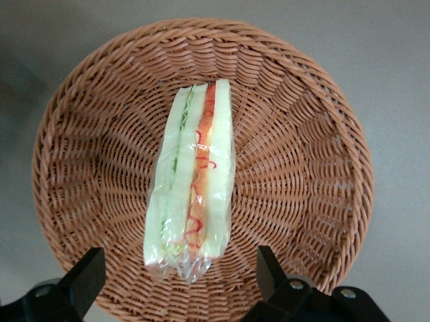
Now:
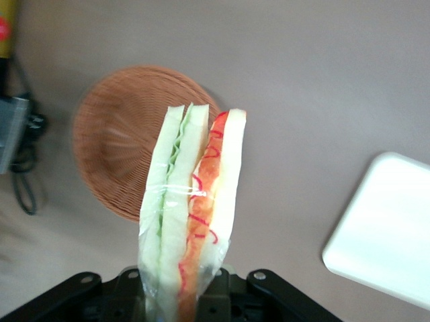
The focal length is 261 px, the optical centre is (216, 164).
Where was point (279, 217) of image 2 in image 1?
out of view
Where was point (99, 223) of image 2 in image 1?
hidden
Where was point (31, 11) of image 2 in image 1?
out of view
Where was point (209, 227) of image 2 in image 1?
moved
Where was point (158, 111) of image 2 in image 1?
hidden
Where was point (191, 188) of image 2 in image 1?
moved
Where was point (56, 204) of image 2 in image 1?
out of view
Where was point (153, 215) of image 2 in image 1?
moved
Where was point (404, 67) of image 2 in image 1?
out of view
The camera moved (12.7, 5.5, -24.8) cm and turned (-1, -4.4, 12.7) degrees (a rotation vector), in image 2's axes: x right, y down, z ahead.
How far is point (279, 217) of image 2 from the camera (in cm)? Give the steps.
Same point in image 1: out of view, so can't triangulate
Depth ≈ 53.3 cm
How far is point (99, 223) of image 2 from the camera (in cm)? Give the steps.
Same point in image 1: hidden, so can't triangulate
Depth ≈ 57.6 cm
